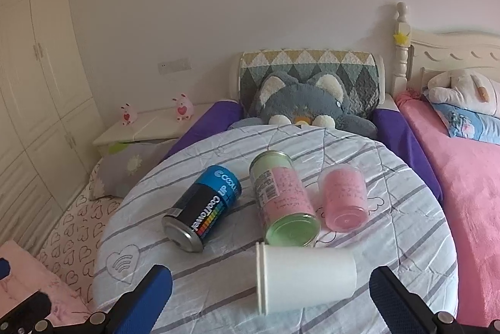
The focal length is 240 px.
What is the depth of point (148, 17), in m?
1.01
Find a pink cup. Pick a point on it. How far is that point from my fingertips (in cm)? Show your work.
Where the fingertips would meet: at (271, 266), depth ≈ 12.9 cm
Pink cup: at (342, 188), depth ≈ 28.0 cm
Ahead = object depth − fingertip depth = 28.0 − 12.9 = 15.1 cm
Right of the fingertips ≈ 8.9 cm
Down from the fingertips ≈ -5.2 cm
Straight-line distance = √(ahead² + right² + down²) = √(15.1² + 8.9² + (-5.2)²) = 18.3 cm
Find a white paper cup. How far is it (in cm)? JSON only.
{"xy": [293, 276], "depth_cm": 19.6}
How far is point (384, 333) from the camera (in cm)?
19.2
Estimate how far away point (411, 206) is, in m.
0.31
